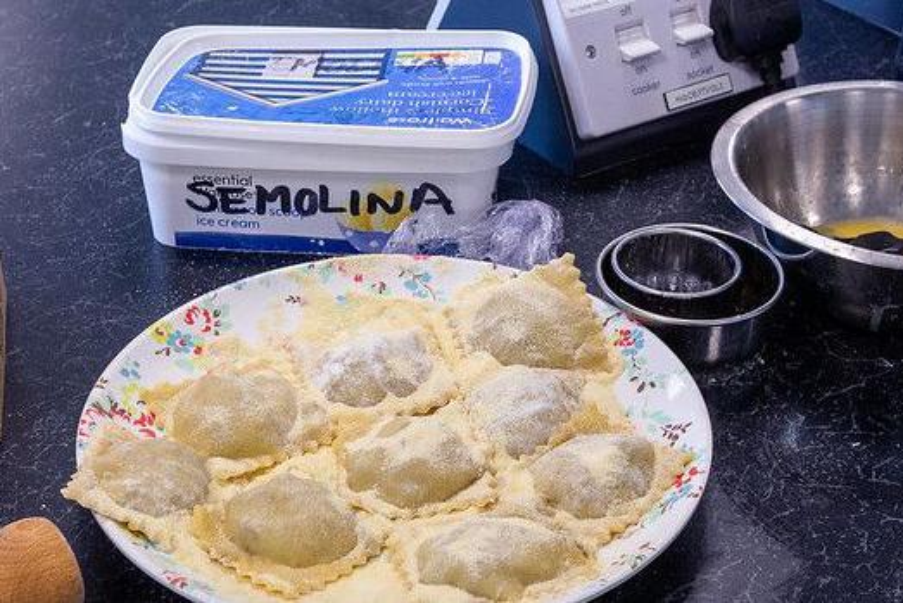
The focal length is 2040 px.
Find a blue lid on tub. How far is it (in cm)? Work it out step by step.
Location: (349, 87)
Edges: (166, 87), (518, 87)
Apparent size = 518 − 166 = 352 px
Real size ≈ 18.3 cm
Depth = focal length × real size ÷ apparent size = 2040 × 18.3 ÷ 352 = 106.1 cm
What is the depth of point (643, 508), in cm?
87.1
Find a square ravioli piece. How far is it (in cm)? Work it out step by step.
Location: (287, 533)
Edges: (190, 526), (380, 541)
Apparent size = √((380 − 190)² + (541 − 526)²) = 191 px
Real size ≈ 7.9 cm
Depth = focal length × real size ÷ apparent size = 2040 × 7.9 ÷ 191 = 84.4 cm
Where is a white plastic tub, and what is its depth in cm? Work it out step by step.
Location: (323, 133)
Edges: (126, 151), (527, 113)
Apparent size = √((527 − 126)² + (151 − 113)²) = 403 px
Real size ≈ 20.4 cm
Depth = focal length × real size ÷ apparent size = 2040 × 20.4 ÷ 403 = 103.3 cm
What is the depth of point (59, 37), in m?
1.261
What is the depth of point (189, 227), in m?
1.043
